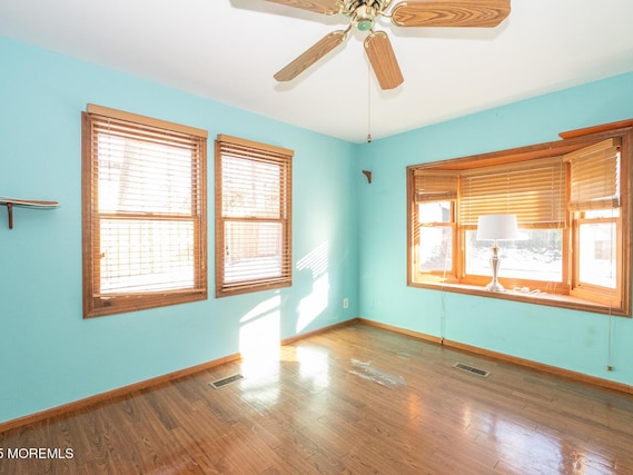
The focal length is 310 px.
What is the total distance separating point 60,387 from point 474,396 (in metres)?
3.18

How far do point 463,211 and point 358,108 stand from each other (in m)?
1.80

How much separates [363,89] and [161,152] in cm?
189

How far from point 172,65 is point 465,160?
119 inches

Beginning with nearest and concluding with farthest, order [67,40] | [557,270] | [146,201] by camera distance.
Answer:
[67,40]
[146,201]
[557,270]

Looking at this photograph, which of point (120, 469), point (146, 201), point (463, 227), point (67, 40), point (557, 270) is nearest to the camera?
point (120, 469)

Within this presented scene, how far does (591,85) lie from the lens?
271cm

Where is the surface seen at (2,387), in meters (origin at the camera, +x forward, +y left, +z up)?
(2.12, 2.11, -1.01)

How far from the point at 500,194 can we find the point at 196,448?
3709mm

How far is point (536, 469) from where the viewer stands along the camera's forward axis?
5.76 ft

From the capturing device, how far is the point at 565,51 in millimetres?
2254

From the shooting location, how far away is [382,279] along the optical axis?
4.34 meters

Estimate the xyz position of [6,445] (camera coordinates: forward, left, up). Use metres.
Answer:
(1.98, 1.95, -1.31)

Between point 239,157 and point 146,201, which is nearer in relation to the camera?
point 146,201

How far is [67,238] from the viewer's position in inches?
92.4

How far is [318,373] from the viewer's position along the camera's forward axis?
2967 mm

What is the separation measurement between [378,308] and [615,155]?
2942 mm

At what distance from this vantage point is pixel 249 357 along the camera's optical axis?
3367mm

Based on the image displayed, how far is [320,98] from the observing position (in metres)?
3.04

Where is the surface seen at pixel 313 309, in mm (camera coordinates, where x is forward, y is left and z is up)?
(4067, 42, -938)

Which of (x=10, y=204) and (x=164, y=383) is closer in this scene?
(x=10, y=204)

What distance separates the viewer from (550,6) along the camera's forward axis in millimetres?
1810

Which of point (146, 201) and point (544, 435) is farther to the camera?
point (146, 201)
